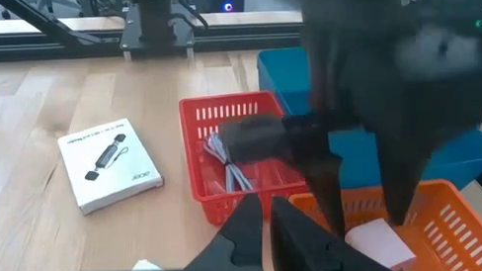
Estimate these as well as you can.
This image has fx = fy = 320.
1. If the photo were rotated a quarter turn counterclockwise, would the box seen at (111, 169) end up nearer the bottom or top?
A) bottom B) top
A)
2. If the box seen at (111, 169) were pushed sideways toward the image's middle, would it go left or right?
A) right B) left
A)
